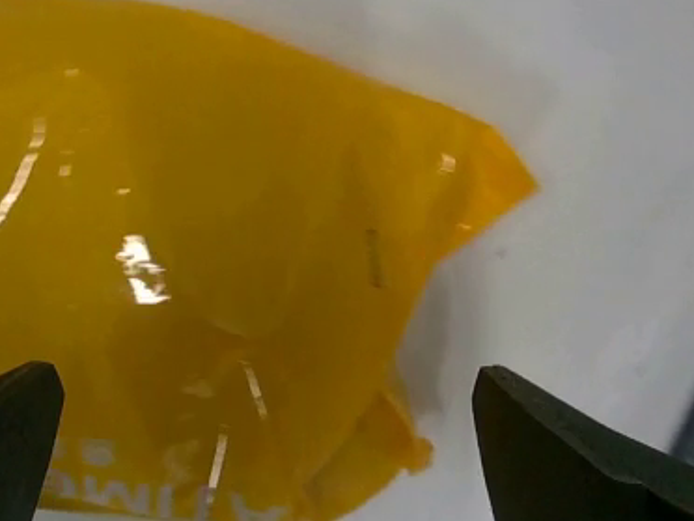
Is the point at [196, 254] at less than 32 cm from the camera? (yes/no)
yes
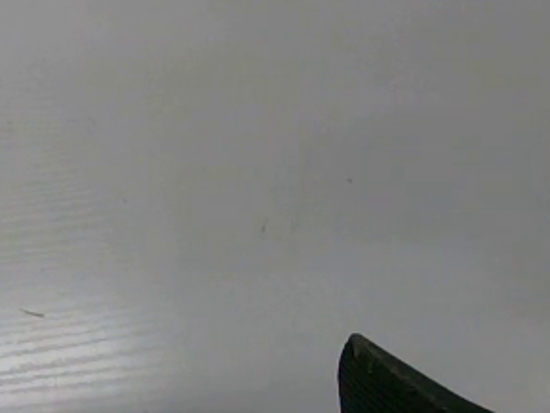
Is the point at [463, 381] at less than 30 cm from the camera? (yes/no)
no
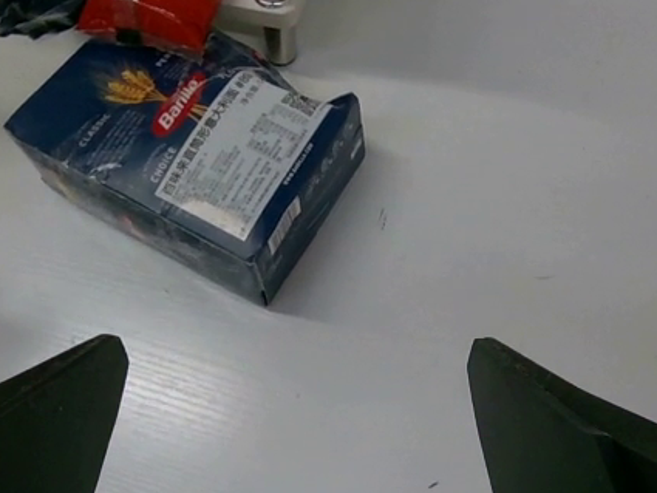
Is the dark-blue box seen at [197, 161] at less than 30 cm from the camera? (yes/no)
no
